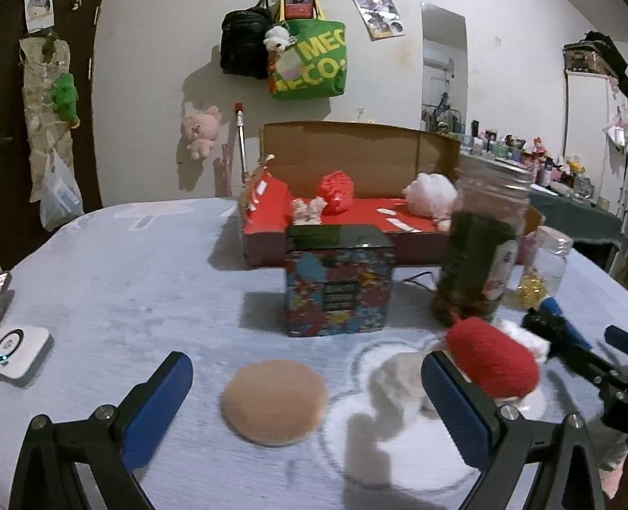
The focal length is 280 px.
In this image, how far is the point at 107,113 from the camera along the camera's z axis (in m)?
1.025

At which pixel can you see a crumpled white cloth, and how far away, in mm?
(389, 378), 134 mm

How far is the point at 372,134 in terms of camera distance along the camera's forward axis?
453 mm

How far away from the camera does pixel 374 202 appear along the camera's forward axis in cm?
48.3

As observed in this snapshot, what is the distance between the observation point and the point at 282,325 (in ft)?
0.627

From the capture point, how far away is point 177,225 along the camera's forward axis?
1.204 feet

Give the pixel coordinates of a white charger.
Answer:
(16, 355)

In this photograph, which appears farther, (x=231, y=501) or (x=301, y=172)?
(x=301, y=172)

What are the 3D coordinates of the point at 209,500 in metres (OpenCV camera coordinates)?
(-0.045, 0.105, 0.078)

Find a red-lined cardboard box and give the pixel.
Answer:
[353, 220]

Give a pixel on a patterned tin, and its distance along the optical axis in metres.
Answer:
[337,284], 0.168 metres

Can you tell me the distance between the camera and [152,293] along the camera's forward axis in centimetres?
21.6

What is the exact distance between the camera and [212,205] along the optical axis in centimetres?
44.8

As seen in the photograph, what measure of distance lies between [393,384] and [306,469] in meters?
0.061

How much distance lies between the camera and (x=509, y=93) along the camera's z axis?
1179 mm

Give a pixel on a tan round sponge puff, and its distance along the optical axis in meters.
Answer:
[273,406], 0.118 meters

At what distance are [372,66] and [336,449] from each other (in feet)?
4.796

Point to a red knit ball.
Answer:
(335, 189)

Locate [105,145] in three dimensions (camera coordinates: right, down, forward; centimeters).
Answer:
(-111.1, -61.9, 110.1)

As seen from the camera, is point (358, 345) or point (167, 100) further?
point (167, 100)

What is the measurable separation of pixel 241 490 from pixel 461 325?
0.158m

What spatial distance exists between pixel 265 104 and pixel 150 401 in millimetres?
1339
